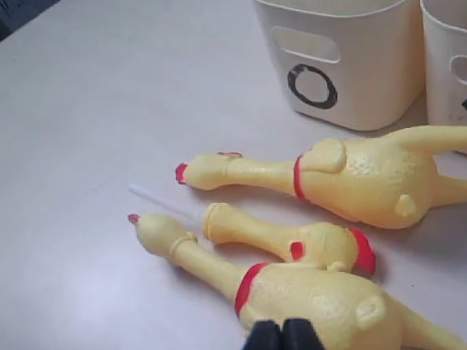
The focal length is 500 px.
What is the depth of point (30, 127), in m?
0.698
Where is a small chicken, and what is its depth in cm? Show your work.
Position in the image: (383, 182)
Edges: (373, 138), (385, 228)
Span in pixels = sqrt((385 - 373)^2 + (228 - 138)^2) = 91 px
Real span ≈ 7.7 cm
Depth = focal length * real span / span in pixels = 500 * 7.7 / 91 = 42.3 cm
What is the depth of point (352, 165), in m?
0.420
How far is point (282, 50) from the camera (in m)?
0.518
